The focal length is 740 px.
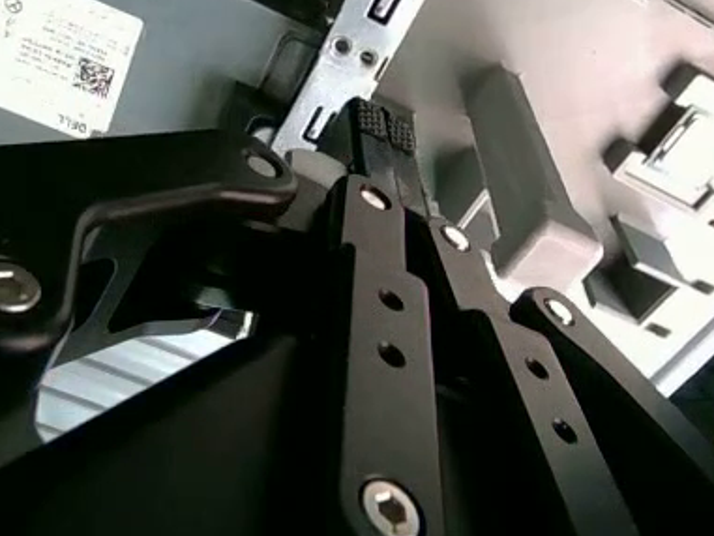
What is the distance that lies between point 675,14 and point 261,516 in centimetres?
35.0

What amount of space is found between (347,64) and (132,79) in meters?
0.063

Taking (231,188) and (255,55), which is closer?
(231,188)

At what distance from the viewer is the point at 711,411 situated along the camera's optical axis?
1.721 metres

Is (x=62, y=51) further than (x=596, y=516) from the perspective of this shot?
Yes

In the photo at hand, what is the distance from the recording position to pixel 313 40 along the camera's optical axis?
19.5cm

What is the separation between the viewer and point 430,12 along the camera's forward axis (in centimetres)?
34.5

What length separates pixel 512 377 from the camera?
9.4cm

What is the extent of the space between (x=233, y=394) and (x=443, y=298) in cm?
4.6

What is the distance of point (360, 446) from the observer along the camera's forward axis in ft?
0.232

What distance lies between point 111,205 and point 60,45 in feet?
0.423

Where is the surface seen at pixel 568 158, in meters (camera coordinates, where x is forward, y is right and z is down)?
(0.393, 0.112, -0.058)

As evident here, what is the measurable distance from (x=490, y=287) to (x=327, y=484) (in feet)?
0.209

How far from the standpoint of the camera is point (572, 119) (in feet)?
1.241

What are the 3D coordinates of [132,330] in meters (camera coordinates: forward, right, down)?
(0.104, -0.032, 0.009)

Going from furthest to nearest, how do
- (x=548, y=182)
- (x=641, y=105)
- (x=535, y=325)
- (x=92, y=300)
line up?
(x=641, y=105) → (x=548, y=182) → (x=535, y=325) → (x=92, y=300)

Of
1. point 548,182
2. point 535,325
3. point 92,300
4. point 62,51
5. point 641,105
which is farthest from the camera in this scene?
point 641,105

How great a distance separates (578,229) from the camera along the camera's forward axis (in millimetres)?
258

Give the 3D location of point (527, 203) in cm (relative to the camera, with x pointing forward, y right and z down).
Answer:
(26.9, 6.1, -2.4)

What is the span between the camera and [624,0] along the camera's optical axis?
0.341 metres

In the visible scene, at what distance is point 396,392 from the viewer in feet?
0.266

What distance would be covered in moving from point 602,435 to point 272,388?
5.4 cm
